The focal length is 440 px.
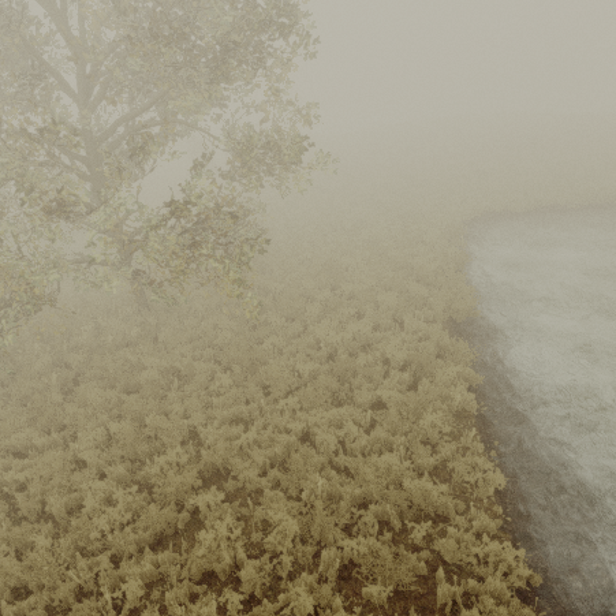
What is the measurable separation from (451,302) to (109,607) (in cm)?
1020

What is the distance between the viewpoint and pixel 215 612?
5.75 meters

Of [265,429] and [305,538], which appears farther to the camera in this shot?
[265,429]

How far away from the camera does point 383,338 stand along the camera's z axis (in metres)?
11.5

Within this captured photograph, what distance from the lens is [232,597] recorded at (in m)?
5.75

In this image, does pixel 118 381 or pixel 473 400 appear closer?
pixel 473 400

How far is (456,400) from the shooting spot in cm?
879

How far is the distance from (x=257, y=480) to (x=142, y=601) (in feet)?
7.75

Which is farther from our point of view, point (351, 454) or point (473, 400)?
point (473, 400)

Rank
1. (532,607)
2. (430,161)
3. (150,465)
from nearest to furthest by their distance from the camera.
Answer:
(532,607) → (150,465) → (430,161)

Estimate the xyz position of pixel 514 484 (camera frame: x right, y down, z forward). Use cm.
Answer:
(328, 283, 748)

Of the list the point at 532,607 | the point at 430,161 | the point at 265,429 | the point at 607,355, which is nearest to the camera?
the point at 532,607

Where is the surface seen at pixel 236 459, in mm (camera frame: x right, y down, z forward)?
(-1267, 2625, 7593)

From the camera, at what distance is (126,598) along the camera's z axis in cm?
614

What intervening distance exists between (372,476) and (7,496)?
22.3 feet

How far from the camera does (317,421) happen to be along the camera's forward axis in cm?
851

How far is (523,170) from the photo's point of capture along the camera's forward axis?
2457 cm

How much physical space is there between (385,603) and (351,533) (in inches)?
44.9

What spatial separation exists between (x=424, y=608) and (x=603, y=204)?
19015 millimetres

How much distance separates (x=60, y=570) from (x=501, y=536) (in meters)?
6.54

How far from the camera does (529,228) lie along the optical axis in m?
17.8

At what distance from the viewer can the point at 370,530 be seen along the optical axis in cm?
648

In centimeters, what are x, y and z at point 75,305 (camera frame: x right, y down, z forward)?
(-761, -10, 1361)
